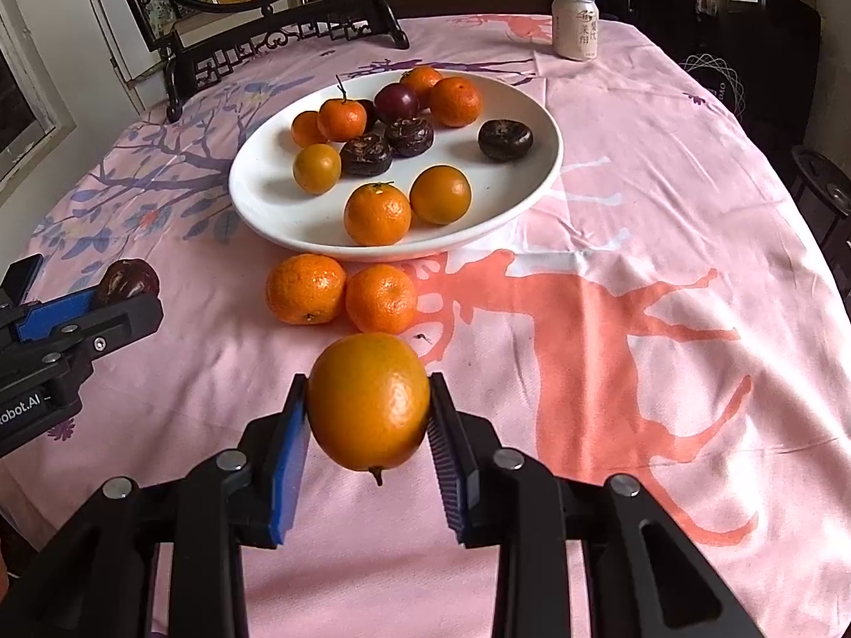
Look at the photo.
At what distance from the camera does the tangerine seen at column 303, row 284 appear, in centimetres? 20.0 centimetres.
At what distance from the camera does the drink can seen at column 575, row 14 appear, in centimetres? 36.1 centimetres.
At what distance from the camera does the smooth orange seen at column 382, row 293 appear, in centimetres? 19.8 centimetres.
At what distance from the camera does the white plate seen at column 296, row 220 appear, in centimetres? 27.7 centimetres.
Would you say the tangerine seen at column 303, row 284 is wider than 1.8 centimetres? Yes.
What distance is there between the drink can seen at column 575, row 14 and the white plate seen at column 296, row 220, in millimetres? 434 millimetres.
